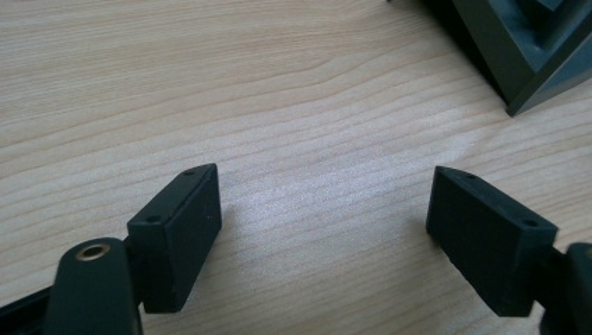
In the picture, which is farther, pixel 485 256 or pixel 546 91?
pixel 546 91

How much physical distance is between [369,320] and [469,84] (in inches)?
4.42

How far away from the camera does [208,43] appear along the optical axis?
0.491 feet

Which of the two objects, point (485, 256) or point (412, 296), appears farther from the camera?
point (412, 296)

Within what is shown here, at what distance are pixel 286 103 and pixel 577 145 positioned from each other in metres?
0.120

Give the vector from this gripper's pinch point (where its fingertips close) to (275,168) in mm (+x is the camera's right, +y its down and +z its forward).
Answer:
(-18, -6, 4)

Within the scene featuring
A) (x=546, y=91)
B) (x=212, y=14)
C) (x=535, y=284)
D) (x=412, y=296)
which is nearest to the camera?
(x=535, y=284)

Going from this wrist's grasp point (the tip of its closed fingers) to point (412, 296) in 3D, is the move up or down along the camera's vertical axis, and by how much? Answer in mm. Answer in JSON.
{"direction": "down", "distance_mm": 34}

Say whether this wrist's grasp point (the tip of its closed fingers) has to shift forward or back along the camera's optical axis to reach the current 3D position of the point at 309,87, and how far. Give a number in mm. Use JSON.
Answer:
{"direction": "forward", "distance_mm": 24}

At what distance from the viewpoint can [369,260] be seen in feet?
0.328

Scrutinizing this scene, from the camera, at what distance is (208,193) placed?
3.19 inches

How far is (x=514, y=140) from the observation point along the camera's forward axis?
0.123 meters

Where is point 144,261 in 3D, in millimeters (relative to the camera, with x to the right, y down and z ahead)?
(-31, 19, 61)

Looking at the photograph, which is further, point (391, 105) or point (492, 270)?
point (391, 105)

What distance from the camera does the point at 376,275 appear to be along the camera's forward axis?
98 mm

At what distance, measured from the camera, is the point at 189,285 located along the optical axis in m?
0.070

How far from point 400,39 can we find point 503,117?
0.200 feet

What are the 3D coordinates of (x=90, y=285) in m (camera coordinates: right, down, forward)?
(-0.034, 0.020, 0.050)

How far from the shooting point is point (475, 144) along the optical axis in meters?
0.122

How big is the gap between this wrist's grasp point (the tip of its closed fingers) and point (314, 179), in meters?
0.004

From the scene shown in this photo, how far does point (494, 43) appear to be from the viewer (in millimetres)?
127

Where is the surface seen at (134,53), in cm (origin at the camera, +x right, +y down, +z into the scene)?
(-7.8, -5.5, 14.6)

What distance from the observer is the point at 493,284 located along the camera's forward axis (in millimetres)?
66

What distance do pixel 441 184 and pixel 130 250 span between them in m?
0.079

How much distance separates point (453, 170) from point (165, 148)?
0.338 feet

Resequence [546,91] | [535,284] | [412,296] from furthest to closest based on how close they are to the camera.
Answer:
[546,91], [412,296], [535,284]

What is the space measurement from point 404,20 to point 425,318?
143mm
